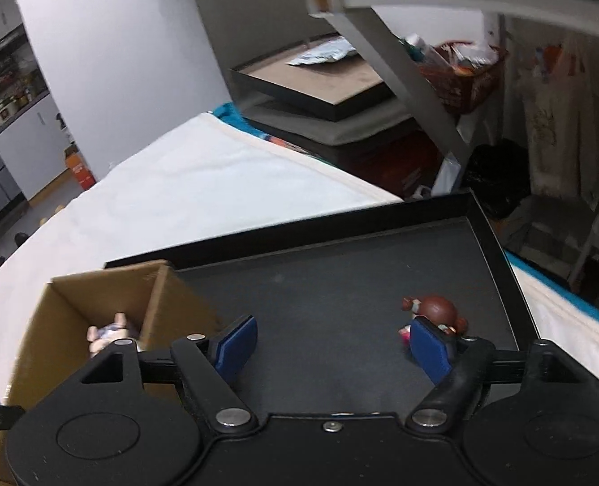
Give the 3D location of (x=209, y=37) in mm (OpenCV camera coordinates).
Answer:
(-228, -492, 678)

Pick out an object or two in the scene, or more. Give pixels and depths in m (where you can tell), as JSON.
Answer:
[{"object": "brown-haired figurine", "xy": [432, 309]}, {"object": "tray floor", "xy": [337, 294], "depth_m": 0.264}]

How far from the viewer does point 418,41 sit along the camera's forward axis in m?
0.402

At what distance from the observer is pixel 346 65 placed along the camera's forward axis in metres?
0.666

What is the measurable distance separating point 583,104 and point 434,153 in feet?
1.264

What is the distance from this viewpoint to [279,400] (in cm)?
21.7

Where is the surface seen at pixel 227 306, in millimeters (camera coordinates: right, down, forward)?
(-64, 56, 288)

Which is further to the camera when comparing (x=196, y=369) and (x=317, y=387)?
(x=317, y=387)

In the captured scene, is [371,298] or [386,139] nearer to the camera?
[371,298]

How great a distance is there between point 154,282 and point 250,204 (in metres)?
0.191

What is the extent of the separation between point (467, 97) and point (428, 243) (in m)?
0.306

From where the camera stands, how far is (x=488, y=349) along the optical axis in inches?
3.13

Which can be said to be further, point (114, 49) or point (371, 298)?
point (114, 49)

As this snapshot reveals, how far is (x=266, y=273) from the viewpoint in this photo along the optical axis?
300 mm

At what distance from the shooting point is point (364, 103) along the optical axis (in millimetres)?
532

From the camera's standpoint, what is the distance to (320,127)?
0.525 m

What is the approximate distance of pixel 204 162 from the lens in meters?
0.512

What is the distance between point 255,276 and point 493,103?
1.949ft
